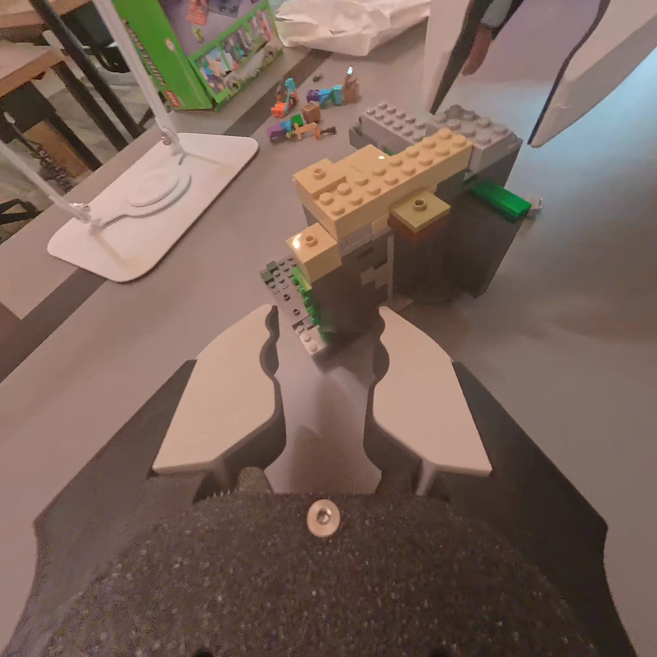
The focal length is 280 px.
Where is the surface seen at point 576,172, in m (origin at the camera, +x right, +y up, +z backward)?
(0.194, 0.122, -0.216)

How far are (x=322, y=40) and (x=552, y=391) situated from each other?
0.53m

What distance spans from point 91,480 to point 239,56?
548 mm

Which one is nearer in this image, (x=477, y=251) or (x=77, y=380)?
(x=477, y=251)

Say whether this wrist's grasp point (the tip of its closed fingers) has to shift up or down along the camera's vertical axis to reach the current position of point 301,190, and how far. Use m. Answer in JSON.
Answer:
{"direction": "up", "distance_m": 0.048}

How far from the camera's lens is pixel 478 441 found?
0.07 meters

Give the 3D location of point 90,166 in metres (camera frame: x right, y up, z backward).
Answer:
(-1.250, 0.851, -1.446)

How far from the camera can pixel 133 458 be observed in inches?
2.42

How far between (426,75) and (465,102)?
0.787 ft

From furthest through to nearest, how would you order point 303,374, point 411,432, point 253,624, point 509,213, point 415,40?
point 415,40, point 303,374, point 509,213, point 411,432, point 253,624

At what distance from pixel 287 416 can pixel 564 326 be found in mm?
173

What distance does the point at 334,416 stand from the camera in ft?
0.53

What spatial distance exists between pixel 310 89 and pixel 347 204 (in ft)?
1.13

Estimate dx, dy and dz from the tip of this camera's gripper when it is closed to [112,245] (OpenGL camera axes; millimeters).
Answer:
(-218, 75, -136)

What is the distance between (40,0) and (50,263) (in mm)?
1214

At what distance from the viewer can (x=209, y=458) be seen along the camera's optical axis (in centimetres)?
6.2

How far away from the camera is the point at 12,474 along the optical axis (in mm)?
183

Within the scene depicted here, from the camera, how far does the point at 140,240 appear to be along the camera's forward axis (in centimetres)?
27.3

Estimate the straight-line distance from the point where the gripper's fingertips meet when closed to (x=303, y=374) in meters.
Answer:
0.06

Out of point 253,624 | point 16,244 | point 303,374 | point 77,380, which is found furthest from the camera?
point 16,244

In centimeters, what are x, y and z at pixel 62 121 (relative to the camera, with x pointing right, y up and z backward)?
(-123.3, 95.6, -127.6)

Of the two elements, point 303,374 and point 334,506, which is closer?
point 334,506

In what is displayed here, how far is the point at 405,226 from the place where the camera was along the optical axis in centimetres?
10.6

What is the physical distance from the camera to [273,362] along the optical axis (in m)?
0.11

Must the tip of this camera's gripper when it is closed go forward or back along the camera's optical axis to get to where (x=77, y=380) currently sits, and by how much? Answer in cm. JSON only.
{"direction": "forward", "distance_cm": 6.7}

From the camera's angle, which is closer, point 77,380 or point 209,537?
point 209,537

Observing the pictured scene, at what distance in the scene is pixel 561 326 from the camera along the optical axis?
0.16 metres
